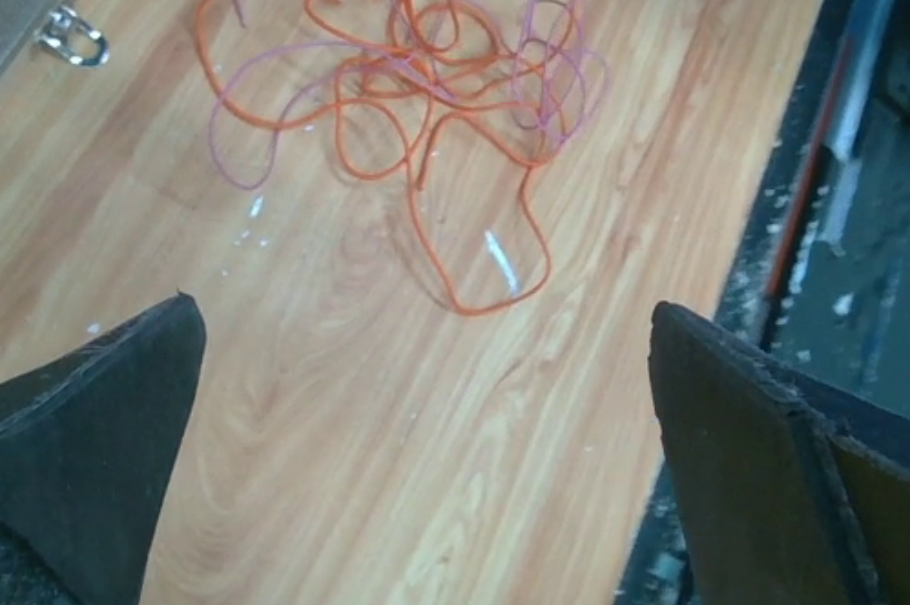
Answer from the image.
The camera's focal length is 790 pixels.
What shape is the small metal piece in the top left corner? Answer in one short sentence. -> It is a rounded U-shaped loop.
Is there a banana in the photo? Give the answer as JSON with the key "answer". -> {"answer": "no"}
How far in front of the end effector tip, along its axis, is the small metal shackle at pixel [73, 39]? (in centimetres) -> 14.3 cm
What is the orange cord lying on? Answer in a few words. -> a wood-grain surface
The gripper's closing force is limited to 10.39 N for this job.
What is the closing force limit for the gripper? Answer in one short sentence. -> The closing force limit is 10.39 N.
